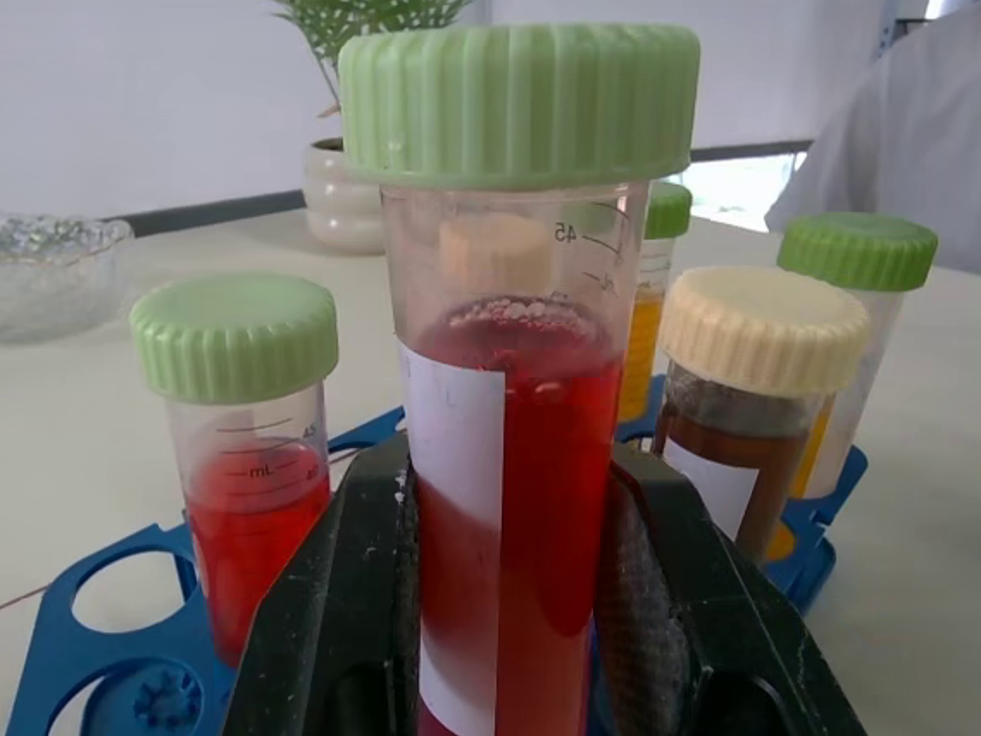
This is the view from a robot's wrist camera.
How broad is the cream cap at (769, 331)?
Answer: 0.034 meters
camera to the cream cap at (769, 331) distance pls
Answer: 0.115 meters
